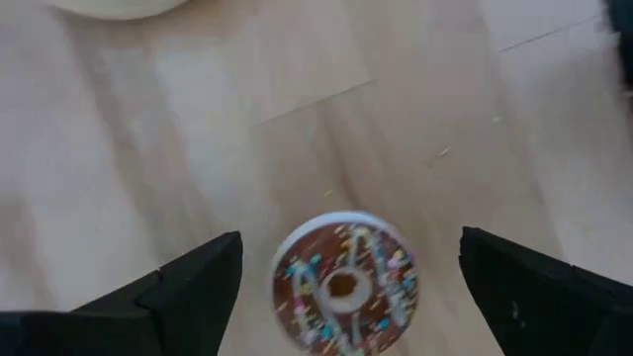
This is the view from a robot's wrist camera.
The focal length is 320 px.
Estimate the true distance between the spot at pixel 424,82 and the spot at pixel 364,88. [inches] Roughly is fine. 1 inch.
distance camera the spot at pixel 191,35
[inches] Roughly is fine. 4 inches.
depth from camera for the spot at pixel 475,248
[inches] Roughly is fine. 4 inches.
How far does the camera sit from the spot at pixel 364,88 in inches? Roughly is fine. 5 inches.
